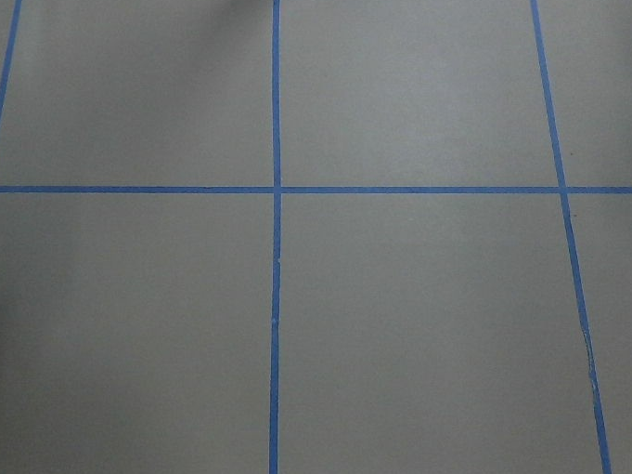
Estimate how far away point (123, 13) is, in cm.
101.0
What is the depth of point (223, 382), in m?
0.81
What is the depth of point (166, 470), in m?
0.77
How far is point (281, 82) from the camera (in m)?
0.97
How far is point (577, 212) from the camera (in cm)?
89.2
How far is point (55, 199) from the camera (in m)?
0.89
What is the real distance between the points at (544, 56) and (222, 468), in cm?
75.9
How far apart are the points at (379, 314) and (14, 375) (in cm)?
46.4
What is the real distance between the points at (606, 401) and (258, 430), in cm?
42.9
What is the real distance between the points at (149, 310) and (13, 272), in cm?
19.1
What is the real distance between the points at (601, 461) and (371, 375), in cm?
29.1
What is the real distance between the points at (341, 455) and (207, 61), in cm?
60.2
